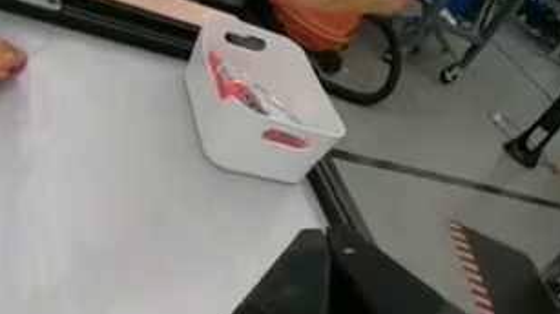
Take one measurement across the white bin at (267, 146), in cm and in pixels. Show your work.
True size ~ 18.6 cm
Edges: (187, 78), (343, 134)
Size in pixels = sqrt((343 - 187)**2 + (134 - 78)**2) = 166 px
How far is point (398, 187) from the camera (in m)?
2.633
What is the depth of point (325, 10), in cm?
57.4
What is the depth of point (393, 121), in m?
3.156
